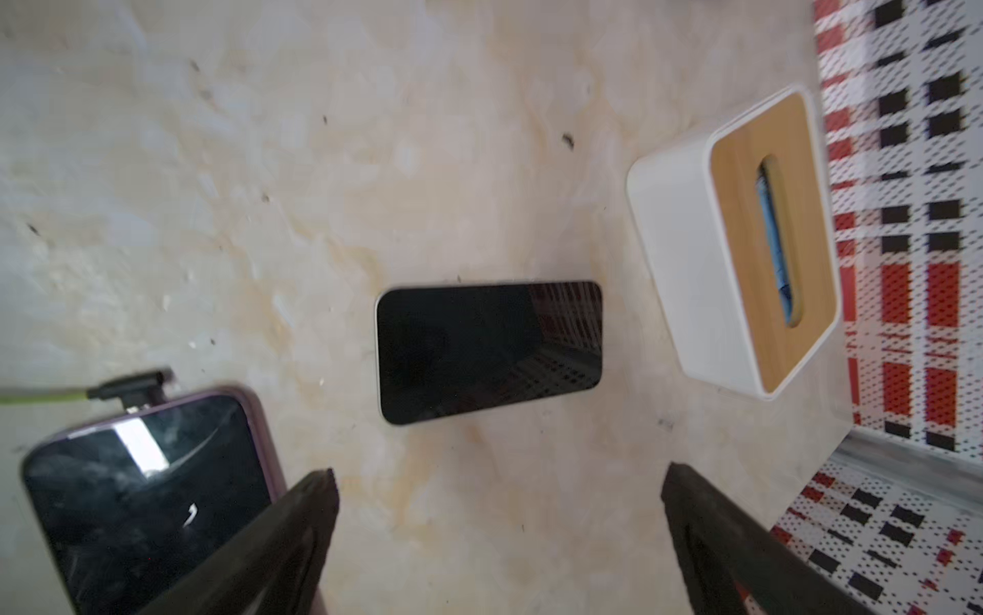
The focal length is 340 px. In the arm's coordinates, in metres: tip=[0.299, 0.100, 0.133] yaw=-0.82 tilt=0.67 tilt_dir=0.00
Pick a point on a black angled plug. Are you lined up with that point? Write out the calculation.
Black angled plug: pixel (127, 385)
Going straight down, the gripper lands at: (404, 402)
Error right in the picture ≈ -0.112 m
Error up in the picture ≈ 0.017 m
Picture right, in the arm's axes = (cos(yaw), sin(yaw)) = (cos(-0.82), sin(-0.82)) = (0.682, -0.731)
Picture up, in the arm's axes = (-sin(yaw), cos(yaw)) = (0.731, 0.682)
Move = error right · picture right + error up · picture up = -0.112 · (0.682, -0.731) + 0.017 · (0.731, 0.682) = (-0.064, 0.093) m
New position = tip + move = (0.299, 0.100) + (-0.064, 0.093) = (0.235, 0.193) m
Distance to move = √((-0.064)² + 0.093²) = 0.113 m
Lined up (within 0.02 m)? 0.113 ≥ 0.02, so no
